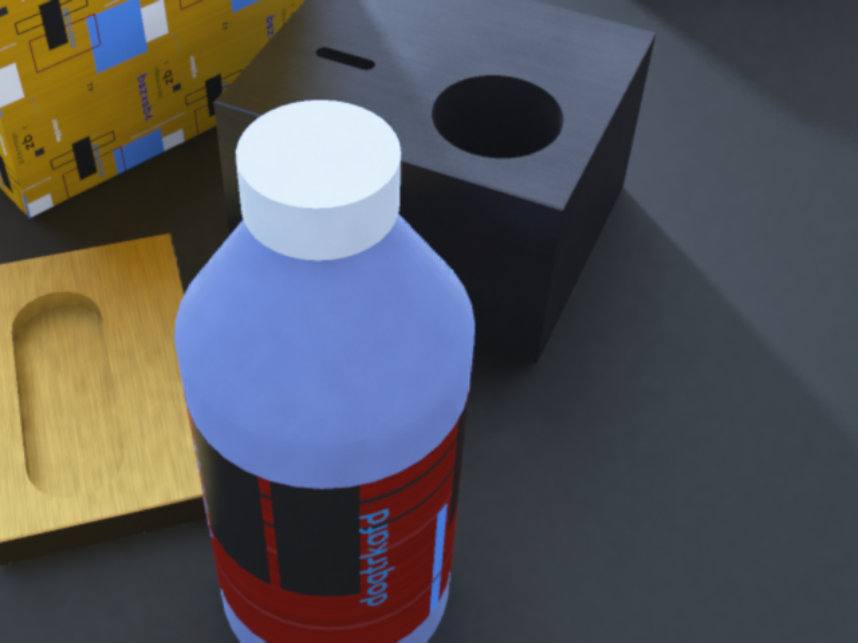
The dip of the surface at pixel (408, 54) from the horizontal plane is 0°.
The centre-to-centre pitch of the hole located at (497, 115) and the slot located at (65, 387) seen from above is 14.4 centimetres.
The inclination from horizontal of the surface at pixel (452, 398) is 89°.
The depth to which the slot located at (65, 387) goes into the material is 0.7 centimetres.
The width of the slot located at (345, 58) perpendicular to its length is 0.6 centimetres.
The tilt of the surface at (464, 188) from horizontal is 89°.
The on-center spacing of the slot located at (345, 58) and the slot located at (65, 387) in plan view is 12.2 centimetres.
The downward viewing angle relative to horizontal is 48°.
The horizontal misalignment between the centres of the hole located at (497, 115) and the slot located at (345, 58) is 5.4 centimetres.
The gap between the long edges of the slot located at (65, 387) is 2.8 centimetres.
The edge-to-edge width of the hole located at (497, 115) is 4.0 centimetres.
